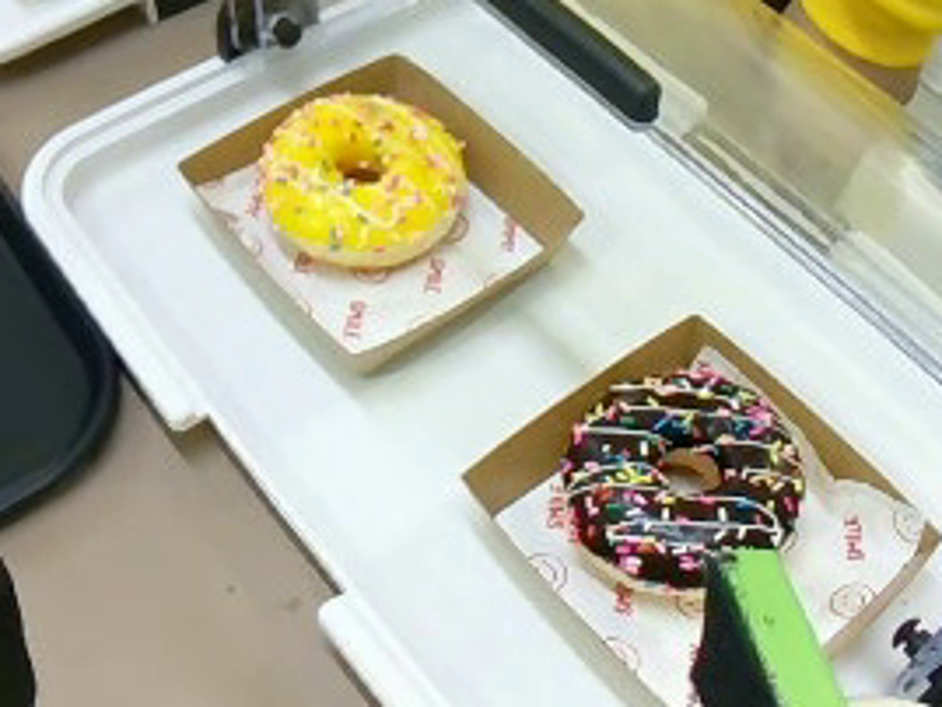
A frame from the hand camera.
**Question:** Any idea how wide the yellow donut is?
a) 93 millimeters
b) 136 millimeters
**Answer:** a)

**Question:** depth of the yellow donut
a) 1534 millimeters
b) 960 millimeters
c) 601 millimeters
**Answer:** c)

